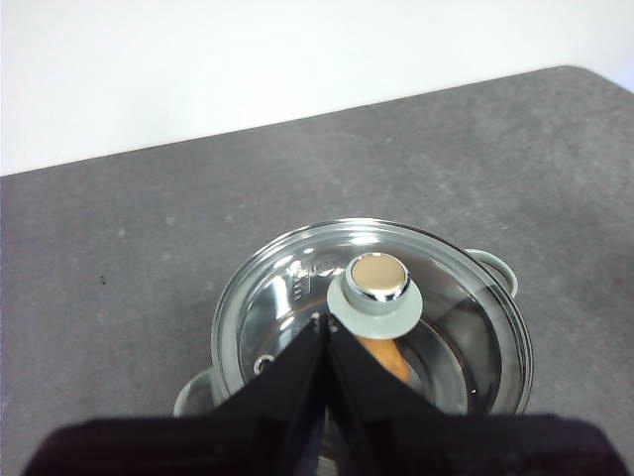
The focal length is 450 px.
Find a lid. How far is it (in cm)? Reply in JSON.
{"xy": [466, 347], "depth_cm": 41.4}
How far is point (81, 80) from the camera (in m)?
0.66
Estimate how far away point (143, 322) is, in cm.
51.4
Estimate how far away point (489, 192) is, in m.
0.70
